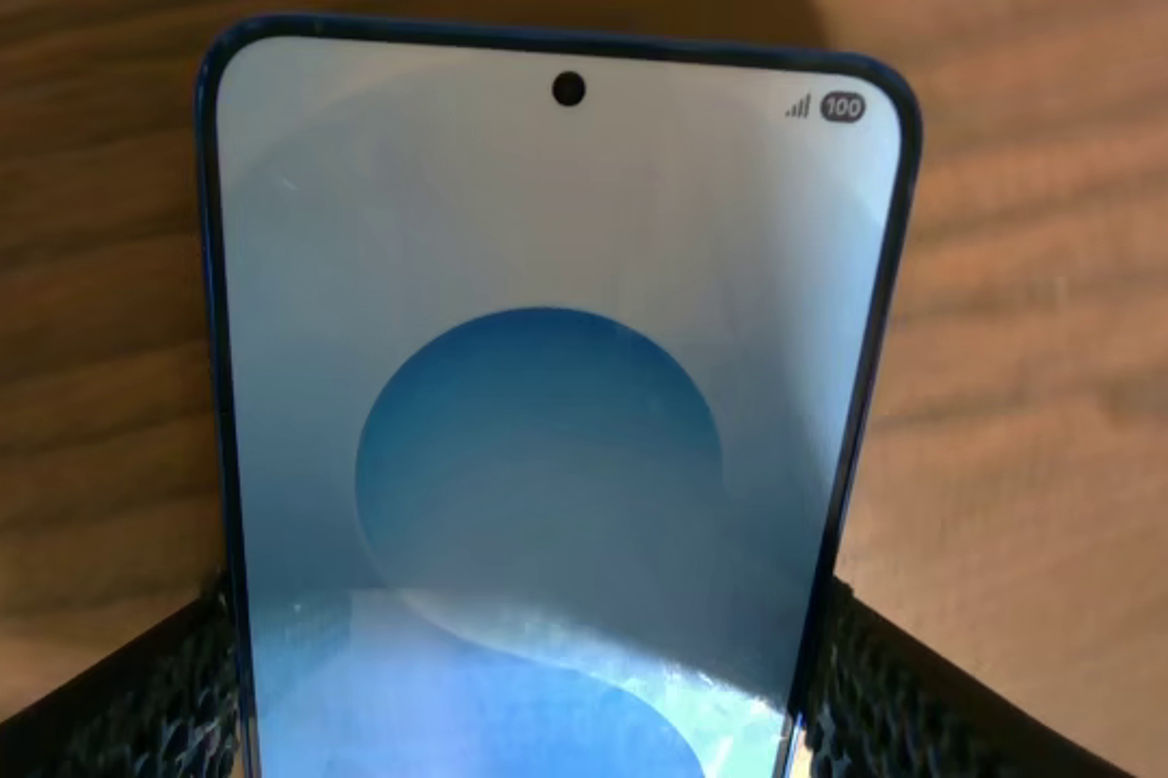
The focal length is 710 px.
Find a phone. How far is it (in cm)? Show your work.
Pixel: (556, 230)
Edge pixels: (217, 397), (868, 397)
Apparent size = 868 - 217 = 651 px
Real size: about 7.9 cm
Depth = focal length * real size / apparent size = 710 * 7.9 / 651 = 8.6 cm
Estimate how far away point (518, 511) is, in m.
0.089
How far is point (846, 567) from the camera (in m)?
0.107
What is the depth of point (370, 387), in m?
0.083
